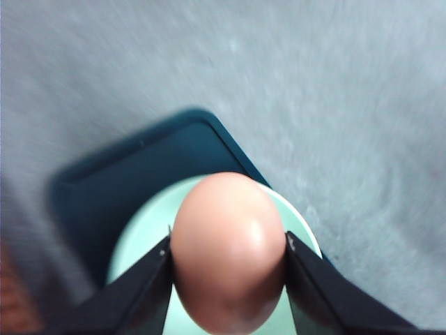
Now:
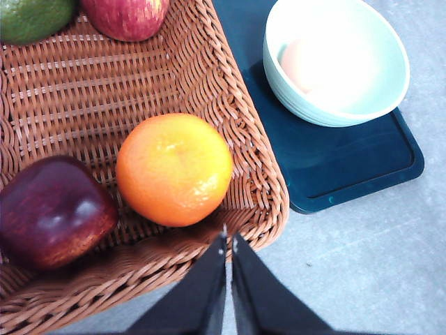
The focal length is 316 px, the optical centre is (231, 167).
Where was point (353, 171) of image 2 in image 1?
out of view
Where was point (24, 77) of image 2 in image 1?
out of view
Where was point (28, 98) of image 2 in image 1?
out of view
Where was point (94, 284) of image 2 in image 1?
out of view
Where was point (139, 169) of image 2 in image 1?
out of view
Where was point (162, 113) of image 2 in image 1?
out of view
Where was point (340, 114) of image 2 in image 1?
out of view
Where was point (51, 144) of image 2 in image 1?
out of view
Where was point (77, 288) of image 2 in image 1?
out of view
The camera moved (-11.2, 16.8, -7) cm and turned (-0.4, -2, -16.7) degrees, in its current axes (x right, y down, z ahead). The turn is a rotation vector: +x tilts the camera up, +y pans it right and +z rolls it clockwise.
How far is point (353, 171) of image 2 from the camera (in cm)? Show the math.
Match in image 1: out of view, so can't triangulate
Estimated depth ≈ 30.8 cm
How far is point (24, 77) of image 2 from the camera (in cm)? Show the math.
Match in image 1: out of view, so can't triangulate
Estimated depth ≈ 25.0 cm
